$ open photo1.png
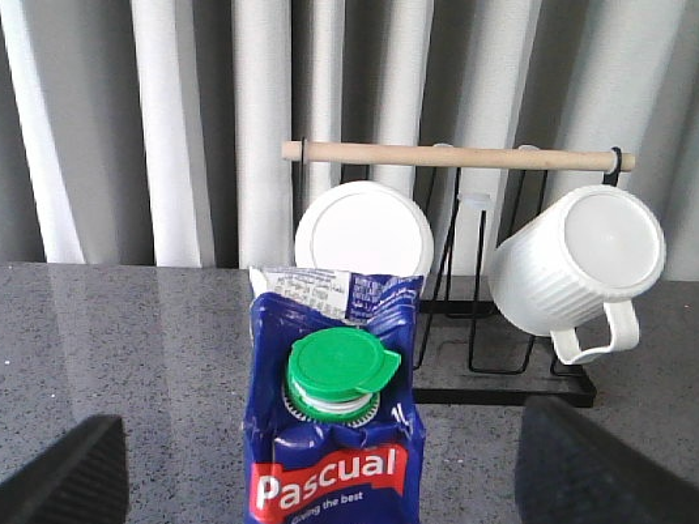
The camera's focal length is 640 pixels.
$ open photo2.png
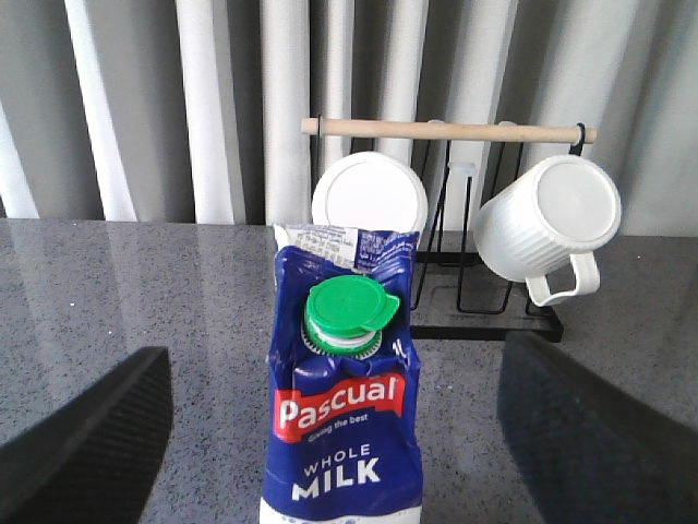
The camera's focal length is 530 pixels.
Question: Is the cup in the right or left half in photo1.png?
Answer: Right

